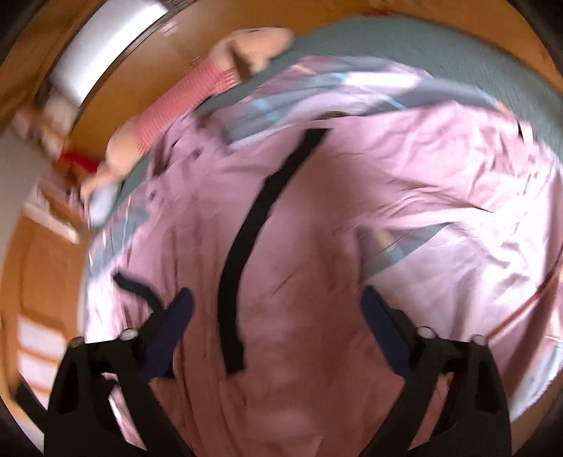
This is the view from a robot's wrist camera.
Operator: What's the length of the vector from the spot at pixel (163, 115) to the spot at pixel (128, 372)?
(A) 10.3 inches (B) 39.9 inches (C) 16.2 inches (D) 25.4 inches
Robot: B
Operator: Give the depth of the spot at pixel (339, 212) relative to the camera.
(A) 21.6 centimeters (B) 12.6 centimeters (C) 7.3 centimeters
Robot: A
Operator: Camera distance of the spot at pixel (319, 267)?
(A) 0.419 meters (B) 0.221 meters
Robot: B
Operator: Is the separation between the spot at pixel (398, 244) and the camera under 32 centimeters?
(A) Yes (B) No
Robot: A
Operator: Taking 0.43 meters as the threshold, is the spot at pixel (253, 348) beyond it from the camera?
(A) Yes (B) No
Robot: B
